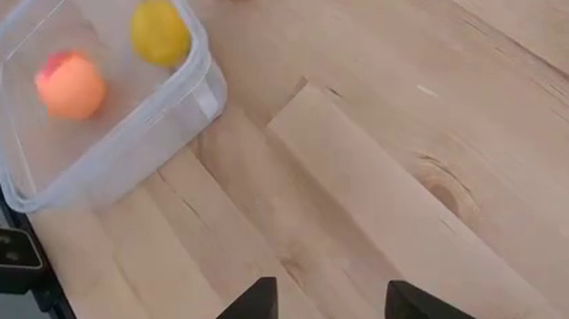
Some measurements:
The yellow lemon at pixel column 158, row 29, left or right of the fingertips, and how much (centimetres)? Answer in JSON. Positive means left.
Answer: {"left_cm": 9.7}
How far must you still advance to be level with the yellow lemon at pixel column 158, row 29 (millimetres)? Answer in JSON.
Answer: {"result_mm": 237}
